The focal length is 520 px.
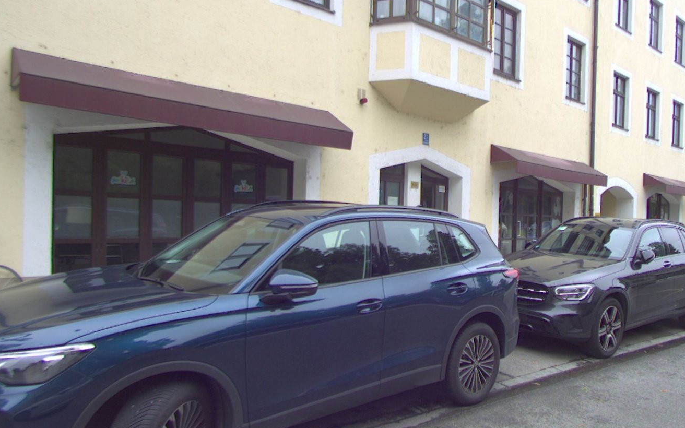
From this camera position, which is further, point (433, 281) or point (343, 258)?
point (343, 258)

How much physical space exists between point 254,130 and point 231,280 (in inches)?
202

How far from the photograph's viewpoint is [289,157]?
31.8 ft

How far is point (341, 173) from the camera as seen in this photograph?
10.0 m

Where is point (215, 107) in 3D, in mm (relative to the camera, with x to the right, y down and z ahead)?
(-1801, -1459, 7619)

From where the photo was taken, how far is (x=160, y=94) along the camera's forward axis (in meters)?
7.20

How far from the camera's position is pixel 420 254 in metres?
4.91

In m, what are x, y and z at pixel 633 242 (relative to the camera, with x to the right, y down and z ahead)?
(3.82, 0.37, 6.54)

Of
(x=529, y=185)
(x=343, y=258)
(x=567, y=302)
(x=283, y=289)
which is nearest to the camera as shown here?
(x=343, y=258)

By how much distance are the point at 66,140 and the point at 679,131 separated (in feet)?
76.0

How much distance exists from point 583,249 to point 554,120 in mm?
8891

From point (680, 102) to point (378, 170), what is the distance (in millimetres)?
18265

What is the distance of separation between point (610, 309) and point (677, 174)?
731 inches

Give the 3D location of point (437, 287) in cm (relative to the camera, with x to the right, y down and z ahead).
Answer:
(76, 56, 405)

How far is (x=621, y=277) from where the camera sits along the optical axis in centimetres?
582

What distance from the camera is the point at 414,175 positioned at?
1167cm

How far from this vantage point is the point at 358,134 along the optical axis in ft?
33.7

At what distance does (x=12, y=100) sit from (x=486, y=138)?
9728mm

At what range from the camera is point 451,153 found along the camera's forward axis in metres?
12.0

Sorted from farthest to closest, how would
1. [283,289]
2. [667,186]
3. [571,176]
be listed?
[667,186] > [571,176] > [283,289]

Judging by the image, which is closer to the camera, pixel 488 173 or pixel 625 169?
pixel 488 173

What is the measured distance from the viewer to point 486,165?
12762 millimetres

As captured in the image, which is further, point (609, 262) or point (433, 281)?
point (609, 262)
